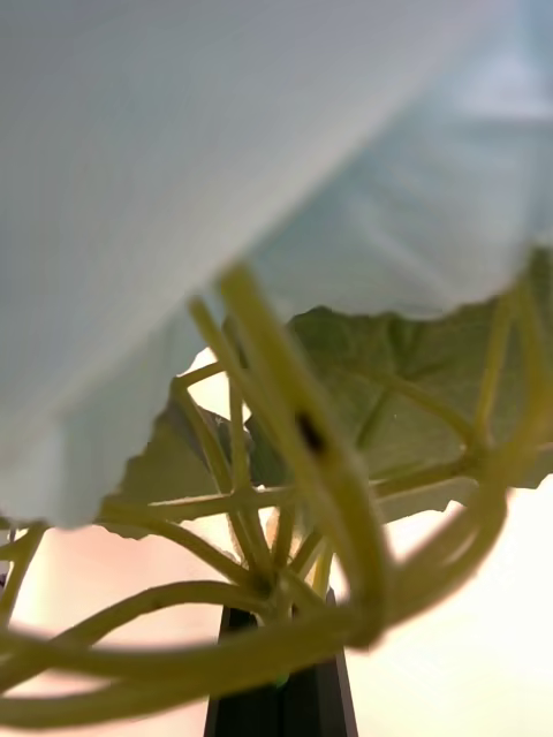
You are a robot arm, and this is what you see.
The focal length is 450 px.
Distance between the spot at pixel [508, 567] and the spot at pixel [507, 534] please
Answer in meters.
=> 0.023 m
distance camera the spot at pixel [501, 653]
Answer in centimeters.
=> 28.0 cm
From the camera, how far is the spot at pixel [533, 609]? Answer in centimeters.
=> 29.0 cm
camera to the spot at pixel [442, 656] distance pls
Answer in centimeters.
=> 28.6 cm
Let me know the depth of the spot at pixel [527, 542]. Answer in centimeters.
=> 31.6 cm
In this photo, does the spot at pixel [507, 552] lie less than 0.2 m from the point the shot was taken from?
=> no
